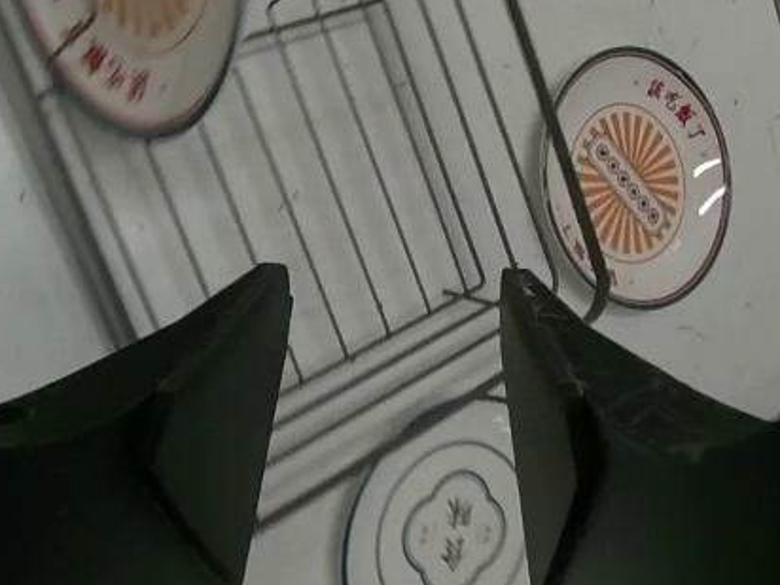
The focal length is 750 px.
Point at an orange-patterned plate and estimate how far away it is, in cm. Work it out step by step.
Location: (640, 125)
Endpoints: (618, 49), (688, 291)
Apparent size = √((688 - 618)² + (291 - 49)²) = 252 px
Real size ≈ 20.3 cm
Depth = focal length × real size / apparent size = 750 × 20.3 / 252 = 60.4 cm
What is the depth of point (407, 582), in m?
0.462
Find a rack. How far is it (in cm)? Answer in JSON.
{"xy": [353, 159], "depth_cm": 46.7}
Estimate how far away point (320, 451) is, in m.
0.443
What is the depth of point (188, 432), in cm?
8.9
